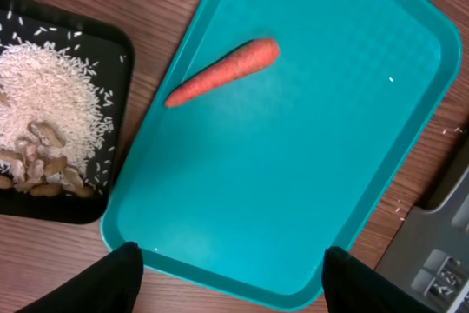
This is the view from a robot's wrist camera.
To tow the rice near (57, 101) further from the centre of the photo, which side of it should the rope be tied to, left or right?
left

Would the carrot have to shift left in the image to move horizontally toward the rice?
yes

